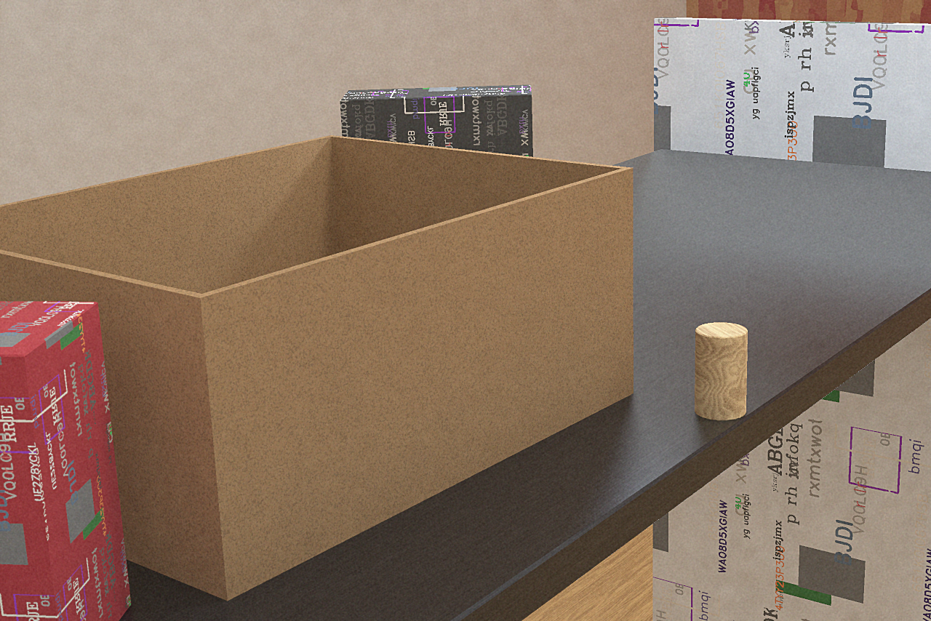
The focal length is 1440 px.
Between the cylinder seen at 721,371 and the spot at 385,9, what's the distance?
Roughly 3.941 m.

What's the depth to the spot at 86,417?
Roughly 0.716 m.

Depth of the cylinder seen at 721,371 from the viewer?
Roughly 1.001 m.

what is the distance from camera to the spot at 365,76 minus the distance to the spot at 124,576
Roughly 4.024 m.

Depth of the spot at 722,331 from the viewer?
Roughly 1.006 m.

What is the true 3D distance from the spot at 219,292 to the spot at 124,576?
Roughly 0.162 m.

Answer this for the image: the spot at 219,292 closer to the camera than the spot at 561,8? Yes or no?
Yes.

